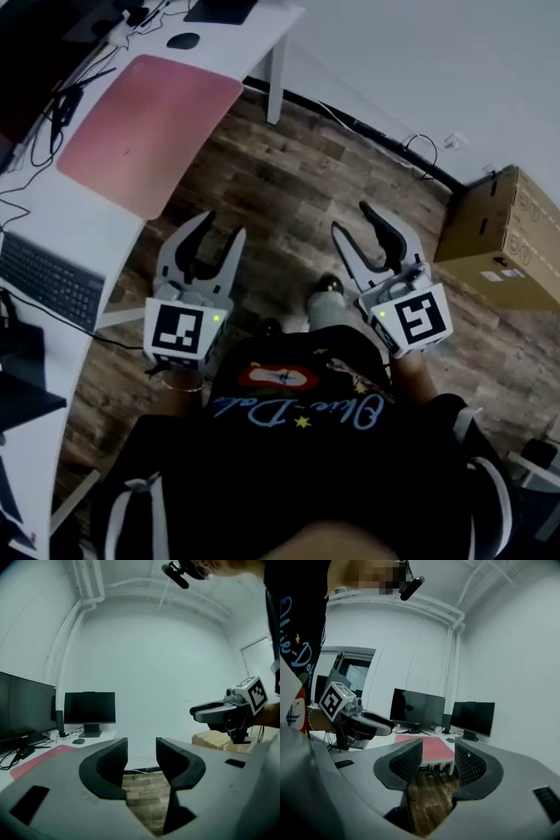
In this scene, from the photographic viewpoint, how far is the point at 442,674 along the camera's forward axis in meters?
1.237

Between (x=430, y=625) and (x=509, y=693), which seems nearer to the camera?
(x=509, y=693)

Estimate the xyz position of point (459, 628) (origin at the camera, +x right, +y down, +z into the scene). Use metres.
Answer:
(0.771, -1.564, 1.316)

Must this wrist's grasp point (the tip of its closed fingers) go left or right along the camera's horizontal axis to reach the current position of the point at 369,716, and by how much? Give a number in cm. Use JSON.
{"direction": "left", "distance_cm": 16.6}

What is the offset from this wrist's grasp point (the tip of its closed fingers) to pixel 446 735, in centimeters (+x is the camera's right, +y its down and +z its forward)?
(29.5, 38.9, 83.6)

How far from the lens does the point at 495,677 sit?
2.382 feet

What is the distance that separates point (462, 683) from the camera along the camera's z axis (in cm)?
129.4

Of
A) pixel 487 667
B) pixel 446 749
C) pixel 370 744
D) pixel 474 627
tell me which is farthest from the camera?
pixel 474 627

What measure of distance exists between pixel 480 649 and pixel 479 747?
62.20 inches

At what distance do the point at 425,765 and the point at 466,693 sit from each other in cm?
139.7

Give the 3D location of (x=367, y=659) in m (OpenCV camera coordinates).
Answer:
(-0.918, -0.674, 1.256)

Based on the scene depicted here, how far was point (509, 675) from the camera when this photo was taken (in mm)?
542

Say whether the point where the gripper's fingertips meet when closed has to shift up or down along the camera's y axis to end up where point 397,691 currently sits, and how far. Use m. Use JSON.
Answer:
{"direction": "up", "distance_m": 0.147}

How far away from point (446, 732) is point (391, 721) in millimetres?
959

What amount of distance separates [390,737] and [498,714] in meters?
1.120

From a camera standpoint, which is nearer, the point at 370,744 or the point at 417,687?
the point at 370,744

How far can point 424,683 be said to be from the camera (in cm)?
122.7

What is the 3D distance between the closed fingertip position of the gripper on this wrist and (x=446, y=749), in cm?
62.8

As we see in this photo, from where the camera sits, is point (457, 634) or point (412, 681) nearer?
point (412, 681)

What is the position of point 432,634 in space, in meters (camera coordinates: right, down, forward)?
(0.195, -1.228, 1.316)

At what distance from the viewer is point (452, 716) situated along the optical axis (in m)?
1.034

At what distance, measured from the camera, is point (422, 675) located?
1.230m

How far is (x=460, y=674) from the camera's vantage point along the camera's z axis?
130.1cm

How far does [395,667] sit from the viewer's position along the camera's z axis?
1.170m

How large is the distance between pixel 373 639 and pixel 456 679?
151.7 centimetres

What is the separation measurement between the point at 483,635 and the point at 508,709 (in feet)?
4.215

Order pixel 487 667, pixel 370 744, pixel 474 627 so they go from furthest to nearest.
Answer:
pixel 474 627 > pixel 487 667 > pixel 370 744
